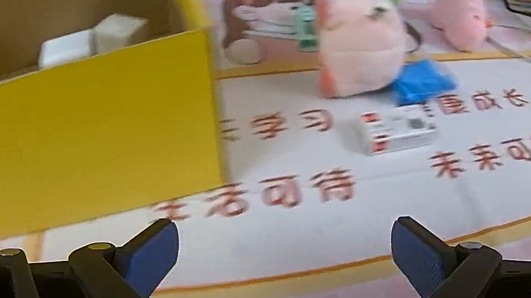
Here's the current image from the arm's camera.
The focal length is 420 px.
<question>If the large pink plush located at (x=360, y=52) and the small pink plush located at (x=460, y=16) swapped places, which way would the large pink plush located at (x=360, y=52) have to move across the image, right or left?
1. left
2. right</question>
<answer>2. right</answer>
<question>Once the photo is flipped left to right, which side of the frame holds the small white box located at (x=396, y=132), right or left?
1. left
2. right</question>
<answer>1. left</answer>
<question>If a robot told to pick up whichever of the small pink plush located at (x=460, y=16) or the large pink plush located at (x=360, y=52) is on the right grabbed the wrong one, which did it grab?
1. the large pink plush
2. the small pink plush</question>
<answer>1. the large pink plush</answer>
